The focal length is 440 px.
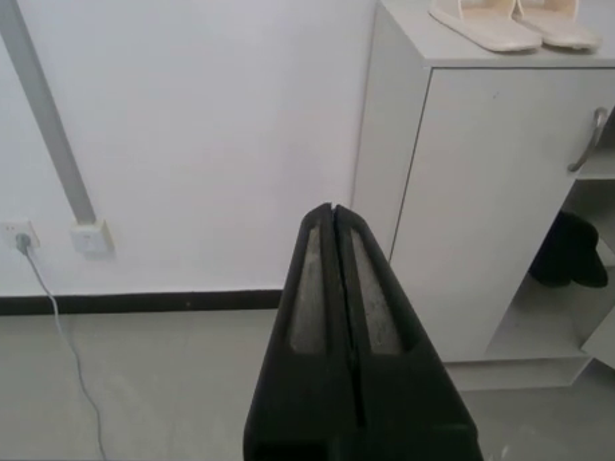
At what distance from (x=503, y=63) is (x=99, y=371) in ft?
3.509

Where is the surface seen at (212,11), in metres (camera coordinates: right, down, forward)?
(-0.165, -0.377, 0.745)

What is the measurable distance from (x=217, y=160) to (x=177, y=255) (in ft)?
0.961

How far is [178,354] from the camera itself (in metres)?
1.102

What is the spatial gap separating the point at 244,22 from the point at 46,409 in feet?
3.131

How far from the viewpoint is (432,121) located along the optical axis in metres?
0.571

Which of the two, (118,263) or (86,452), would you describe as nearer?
(86,452)

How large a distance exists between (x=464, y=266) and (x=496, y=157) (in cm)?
22.5

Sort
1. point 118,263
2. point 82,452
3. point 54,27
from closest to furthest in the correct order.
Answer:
point 54,27
point 82,452
point 118,263

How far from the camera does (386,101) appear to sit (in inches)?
27.71

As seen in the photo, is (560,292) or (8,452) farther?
(560,292)

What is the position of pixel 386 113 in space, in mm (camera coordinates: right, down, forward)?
(126, -189, 707)

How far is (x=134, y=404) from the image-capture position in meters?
1.007

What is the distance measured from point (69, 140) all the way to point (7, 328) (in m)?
0.596

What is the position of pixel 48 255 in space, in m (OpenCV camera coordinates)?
(-0.629, 0.060, 1.030)

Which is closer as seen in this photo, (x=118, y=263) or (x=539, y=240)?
(x=539, y=240)

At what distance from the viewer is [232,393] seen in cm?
104.5

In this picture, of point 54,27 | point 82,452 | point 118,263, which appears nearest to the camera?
point 54,27

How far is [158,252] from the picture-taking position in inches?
41.74

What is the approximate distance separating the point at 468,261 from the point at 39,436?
98.8cm

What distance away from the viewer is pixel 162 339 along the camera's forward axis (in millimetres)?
1124

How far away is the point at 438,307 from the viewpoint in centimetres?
85.1

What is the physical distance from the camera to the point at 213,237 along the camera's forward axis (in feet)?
3.439
